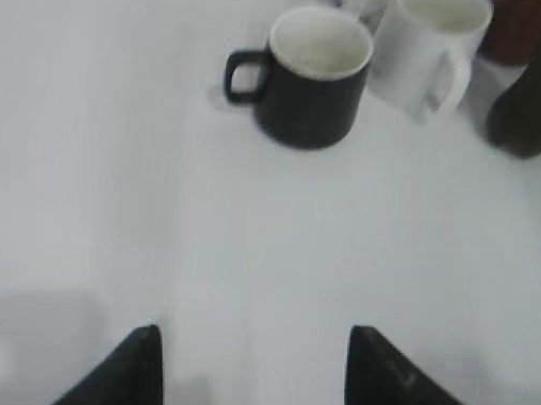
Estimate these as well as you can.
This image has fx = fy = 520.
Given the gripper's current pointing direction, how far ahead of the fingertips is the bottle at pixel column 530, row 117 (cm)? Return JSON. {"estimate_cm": 32}
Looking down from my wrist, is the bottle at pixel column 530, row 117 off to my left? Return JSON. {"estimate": false}
